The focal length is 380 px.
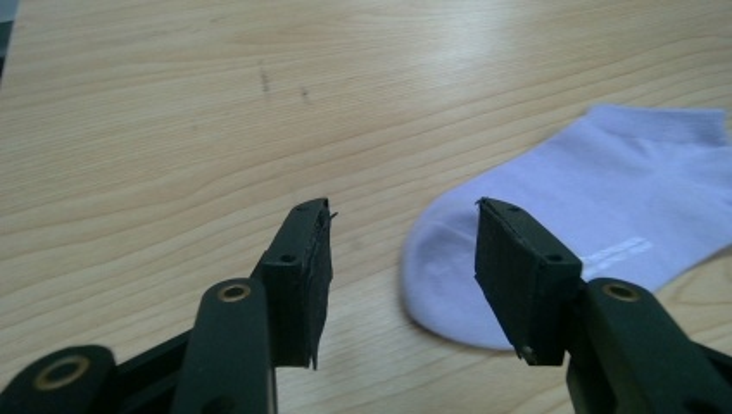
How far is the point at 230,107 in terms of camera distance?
0.695 feet

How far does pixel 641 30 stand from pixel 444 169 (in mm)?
187

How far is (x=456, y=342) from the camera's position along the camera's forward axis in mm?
145

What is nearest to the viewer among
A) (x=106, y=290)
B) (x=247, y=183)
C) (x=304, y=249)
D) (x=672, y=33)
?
(x=304, y=249)

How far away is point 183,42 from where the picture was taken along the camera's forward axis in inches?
9.53

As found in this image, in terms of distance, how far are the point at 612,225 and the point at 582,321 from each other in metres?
0.124

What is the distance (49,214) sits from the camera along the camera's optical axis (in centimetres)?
17.6

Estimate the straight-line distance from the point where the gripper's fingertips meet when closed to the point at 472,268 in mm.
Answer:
60

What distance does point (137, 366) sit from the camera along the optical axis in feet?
0.199

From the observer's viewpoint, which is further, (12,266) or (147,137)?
(147,137)

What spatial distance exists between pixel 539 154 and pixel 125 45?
0.261 m

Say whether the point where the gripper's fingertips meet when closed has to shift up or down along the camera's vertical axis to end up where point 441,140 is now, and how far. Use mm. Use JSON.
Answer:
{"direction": "up", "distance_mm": 43}

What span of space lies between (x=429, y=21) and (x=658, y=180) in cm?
16.8

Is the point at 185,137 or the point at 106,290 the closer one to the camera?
the point at 106,290

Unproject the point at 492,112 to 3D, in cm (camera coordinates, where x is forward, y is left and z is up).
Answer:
(21.0, -7.1, 5.3)

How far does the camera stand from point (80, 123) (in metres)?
0.206

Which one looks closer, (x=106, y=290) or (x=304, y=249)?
(x=304, y=249)

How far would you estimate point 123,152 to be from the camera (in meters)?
0.195

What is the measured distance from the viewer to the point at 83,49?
239 mm

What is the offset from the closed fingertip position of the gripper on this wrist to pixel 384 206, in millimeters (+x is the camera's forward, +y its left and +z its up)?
(64, 1, 8)

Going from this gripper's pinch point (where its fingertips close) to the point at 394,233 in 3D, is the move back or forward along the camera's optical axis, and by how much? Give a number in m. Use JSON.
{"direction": "forward", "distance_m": 0.057}

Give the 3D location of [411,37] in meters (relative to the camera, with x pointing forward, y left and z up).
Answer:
(0.245, -0.030, 0.112)

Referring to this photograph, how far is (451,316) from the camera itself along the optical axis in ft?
0.483

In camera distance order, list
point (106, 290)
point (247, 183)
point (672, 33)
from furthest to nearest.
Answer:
point (672, 33) > point (247, 183) > point (106, 290)

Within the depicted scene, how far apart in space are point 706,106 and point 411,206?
0.185 metres

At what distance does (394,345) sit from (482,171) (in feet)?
0.315

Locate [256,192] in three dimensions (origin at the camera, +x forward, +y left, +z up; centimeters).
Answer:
(18.2, 5.3, 0.7)
